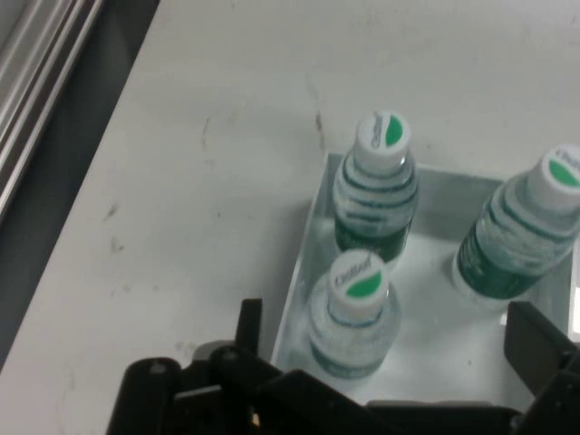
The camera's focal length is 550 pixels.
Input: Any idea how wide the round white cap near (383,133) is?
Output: 1.2 inches or so.
